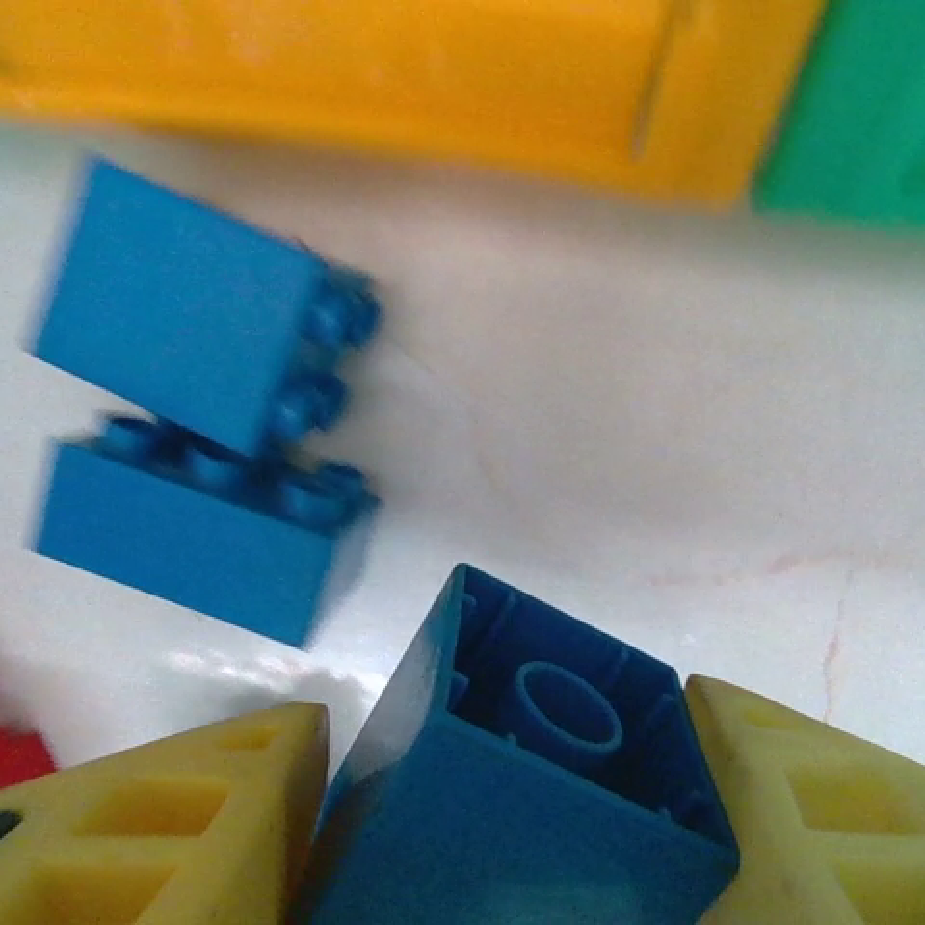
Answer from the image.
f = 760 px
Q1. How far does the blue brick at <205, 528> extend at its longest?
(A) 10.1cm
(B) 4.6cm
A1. (B)

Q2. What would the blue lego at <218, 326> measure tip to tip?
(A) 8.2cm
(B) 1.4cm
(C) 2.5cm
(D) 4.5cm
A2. (D)

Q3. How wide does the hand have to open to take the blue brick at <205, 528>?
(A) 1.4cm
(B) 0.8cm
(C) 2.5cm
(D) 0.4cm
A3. (C)

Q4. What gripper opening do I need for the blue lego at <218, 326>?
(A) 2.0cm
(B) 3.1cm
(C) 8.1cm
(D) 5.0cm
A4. (B)

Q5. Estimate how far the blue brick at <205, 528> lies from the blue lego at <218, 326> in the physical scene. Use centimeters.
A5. 3.1cm

